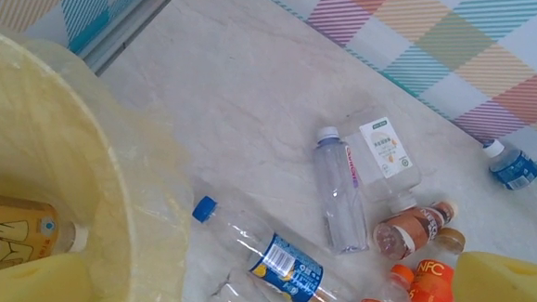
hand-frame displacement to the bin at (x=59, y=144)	Left: 13.8 cm, down: 3.9 cm, forward: 14.5 cm
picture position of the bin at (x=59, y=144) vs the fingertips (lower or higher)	Higher
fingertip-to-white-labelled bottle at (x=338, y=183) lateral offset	Right: 9.8 cm
